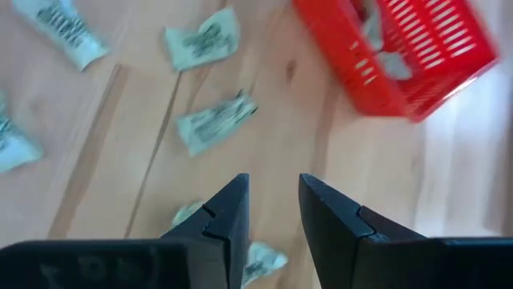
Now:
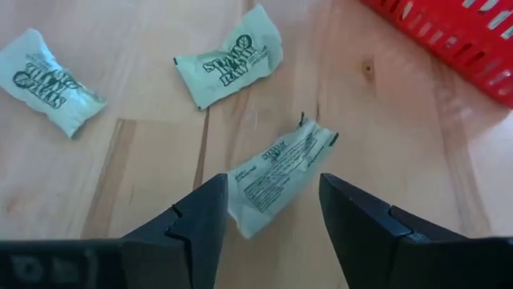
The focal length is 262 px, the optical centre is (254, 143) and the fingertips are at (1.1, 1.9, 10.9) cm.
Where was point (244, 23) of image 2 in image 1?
[216, 17]
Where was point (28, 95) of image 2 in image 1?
[51, 31]
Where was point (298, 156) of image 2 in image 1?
[230, 116]
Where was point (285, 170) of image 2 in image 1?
[221, 123]
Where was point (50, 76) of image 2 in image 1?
[68, 20]
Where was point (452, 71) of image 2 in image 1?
[340, 84]
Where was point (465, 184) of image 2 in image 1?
[320, 154]
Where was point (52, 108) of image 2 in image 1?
[69, 46]
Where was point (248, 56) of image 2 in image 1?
[214, 41]
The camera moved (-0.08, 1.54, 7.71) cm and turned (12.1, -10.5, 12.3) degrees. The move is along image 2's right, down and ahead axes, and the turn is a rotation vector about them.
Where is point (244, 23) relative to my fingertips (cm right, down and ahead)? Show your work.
In image 1: (216, 17)
Lens distortion: small
Without the rotation = (216, 17) rotated by (-12.1, 10.5, -12.3) degrees = (247, 86)
Disparity in y = 86 - 23 = 63 px
Pixels from centre = 86 - 143 = -57 px
Depth = (focal length · move down - pixels from centre · move ahead) / disparity = (262 · 1.54 - (-57) · 7.71) / 63 = (403.48 - (-439.47)) / 63 = 842.95 / 63 = 13.4 cm
Right of the camera = (x - centre x) · depth / focal length = (244 - 254) · 13.4 / 262 = -0.5 cm
Down from the camera = (y - centre y) · depth / focal length = (23 - 143) · 13.4 / 262 = -6.1 cm
From the fingertips = (right, down, depth) - fingertips = (-0.5, -6.1, 13.4) - (1.1, 1.9, 10.9) = (-1.6, -8.0, 2.5) cm
Would the fingertips close on that exact spot? no
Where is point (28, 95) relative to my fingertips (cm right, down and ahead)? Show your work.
In image 1: (51, 31)
Lens distortion: small
Without the rotation = (51, 31) rotated by (-12.1, 10.5, -12.3) degrees = (115, 133)
Disparity in x = 115 - 28 = 87 px
Pixels from centre = 115 - 254 = -139 px
Depth = (focal length · move right - pixels from centre · move ahead) / disparity = (262 · (-0.08) - (-139) · 7.71) / 87 = (-20.96 - (-1071.69)) / 87 = 1050.73 / 87 = 12.1 cm
Right of the camera ≈ -10.6 cm
Down from the camera ≈ -2.2 cm
From the fingertips = (right, down, depth) - fingertips = (-10.6, -2.2, 12.1) - (1.1, 1.9, 10.9) = (-11.7, -4.1, 1.2) cm
Would the fingertips close on that exact spot? no
